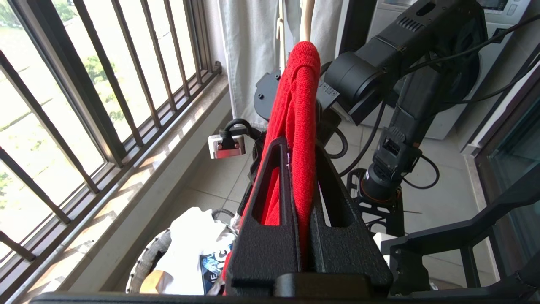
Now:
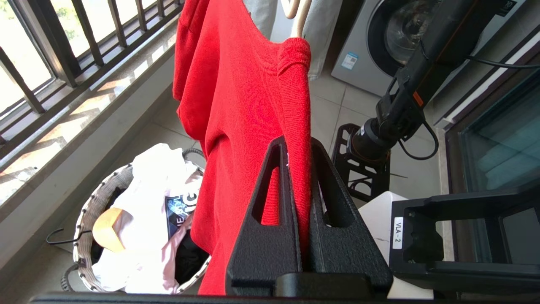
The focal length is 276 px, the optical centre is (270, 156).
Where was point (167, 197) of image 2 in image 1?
[201, 256]
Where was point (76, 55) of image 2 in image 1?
[121, 140]
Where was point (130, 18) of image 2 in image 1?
[162, 103]
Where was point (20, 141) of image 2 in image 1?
[81, 219]
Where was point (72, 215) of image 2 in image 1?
[122, 281]
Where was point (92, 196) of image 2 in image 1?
[138, 261]
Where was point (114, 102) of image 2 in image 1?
[153, 175]
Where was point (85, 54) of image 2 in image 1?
[128, 139]
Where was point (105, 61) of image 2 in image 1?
[144, 141]
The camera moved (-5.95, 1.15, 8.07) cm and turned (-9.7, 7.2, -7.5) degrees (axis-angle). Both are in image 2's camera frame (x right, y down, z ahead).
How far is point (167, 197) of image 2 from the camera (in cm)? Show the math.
Same point in image 1: (201, 256)
Lens distortion: small
Corrected for the turn = (201, 256) rotated by (9.7, -7.2, 7.5) degrees = (157, 197)
Parallax in x = 157 - 167 = -10 px
Pixels from centre = 157 - 270 = -113 px
Depth = (focal length * move right - pixels from centre * move ahead) / parallax = (276 * (-5.95) - (-113) * 8.07) / (-10) = (-1642.2 - (-911.91)) / (-10) = -730.29 / (-10) = 73.0 cm
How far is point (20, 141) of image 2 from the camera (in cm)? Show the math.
Same point in image 1: (81, 219)
Lens distortion: small
Corrected for the turn = (81, 219) rotated by (9.7, -7.2, 7.5) degrees = (25, 146)
Parallax in x = 25 - 20 = 5 px, too small to triangulate
Depth: about 76.6 cm
